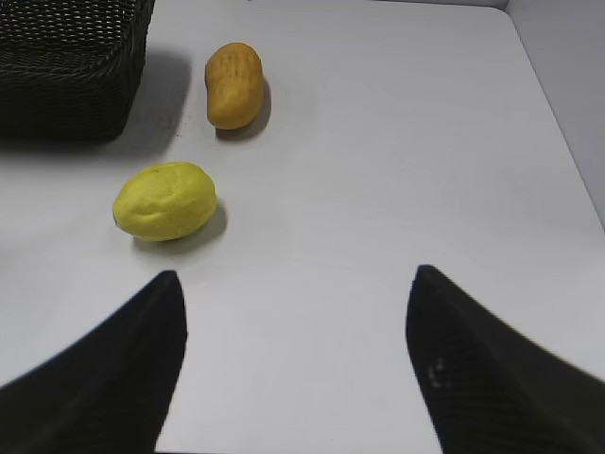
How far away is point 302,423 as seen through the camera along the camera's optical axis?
314mm

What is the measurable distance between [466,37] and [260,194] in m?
0.369

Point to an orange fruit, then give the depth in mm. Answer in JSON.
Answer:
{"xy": [234, 85], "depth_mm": 468}

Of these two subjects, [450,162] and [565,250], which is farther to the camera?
[450,162]

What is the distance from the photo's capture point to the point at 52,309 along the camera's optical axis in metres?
0.368

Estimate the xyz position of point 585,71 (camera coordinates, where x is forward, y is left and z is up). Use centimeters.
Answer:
(46.2, -27.8, 13.7)

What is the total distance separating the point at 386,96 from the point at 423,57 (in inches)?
3.75

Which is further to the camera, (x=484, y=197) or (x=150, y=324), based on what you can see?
(x=484, y=197)

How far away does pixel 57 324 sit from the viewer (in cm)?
36.0

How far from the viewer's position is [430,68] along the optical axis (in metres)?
0.563

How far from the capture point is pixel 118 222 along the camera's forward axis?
0.372 meters

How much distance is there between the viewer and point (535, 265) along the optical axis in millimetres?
385

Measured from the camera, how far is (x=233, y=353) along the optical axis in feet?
1.129

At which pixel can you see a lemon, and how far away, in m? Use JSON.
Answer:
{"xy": [165, 200], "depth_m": 0.365}

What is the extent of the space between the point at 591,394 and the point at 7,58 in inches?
26.38

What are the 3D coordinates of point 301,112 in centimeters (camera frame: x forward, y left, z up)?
(51.5, 0.4, 10.9)

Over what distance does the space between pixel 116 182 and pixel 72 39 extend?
235mm

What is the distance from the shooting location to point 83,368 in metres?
0.076

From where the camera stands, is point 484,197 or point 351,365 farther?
point 484,197
